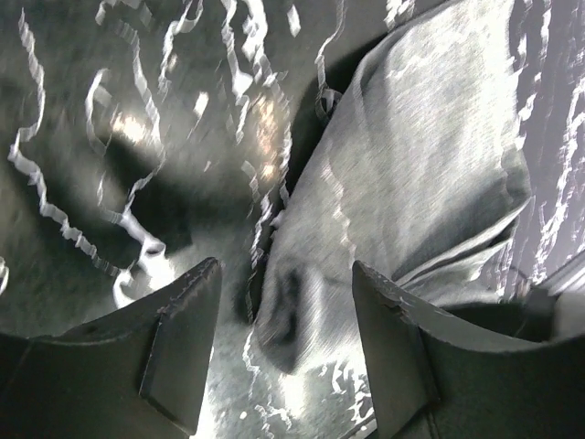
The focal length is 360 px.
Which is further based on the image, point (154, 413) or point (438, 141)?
point (438, 141)

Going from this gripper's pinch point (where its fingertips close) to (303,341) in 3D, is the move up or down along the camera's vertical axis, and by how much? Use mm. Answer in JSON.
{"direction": "down", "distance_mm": 41}

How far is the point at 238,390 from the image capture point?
0.203 metres

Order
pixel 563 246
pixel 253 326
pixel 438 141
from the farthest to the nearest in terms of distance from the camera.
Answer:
pixel 563 246, pixel 438 141, pixel 253 326

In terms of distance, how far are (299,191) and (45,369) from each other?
15.2cm

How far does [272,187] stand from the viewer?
0.180 metres

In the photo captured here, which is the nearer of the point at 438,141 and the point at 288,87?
the point at 288,87

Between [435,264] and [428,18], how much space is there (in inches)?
6.97

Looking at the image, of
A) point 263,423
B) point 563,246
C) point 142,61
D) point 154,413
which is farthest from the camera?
point 563,246

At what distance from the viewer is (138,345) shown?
0.219 ft

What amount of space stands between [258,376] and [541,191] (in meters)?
0.367

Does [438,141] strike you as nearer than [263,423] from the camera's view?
No

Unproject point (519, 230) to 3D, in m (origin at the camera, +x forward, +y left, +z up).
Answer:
(0.380, -0.243, -0.009)

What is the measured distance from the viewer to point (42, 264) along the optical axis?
0.129 meters

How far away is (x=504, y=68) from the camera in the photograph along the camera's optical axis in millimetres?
273

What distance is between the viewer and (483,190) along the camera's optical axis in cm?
29.0

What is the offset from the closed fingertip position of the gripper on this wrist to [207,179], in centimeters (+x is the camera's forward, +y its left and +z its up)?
(0.9, 3.6, 3.8)

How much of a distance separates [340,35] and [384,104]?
4.8 centimetres

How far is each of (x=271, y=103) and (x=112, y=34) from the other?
0.069m

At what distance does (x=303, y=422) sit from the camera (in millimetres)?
247

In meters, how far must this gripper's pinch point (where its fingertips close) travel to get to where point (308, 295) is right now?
0.048

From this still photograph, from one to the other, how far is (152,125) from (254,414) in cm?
17.6

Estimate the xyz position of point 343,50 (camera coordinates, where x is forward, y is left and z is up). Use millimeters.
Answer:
(182, -25, 88)

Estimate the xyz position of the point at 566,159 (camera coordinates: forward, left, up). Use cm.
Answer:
(40.5, -31.3, 7.3)

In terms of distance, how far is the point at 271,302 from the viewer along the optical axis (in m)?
0.194

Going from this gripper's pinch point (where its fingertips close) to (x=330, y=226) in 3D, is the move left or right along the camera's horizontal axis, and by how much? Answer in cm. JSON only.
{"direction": "right", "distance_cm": 2.3}

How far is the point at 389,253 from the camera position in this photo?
0.250 m
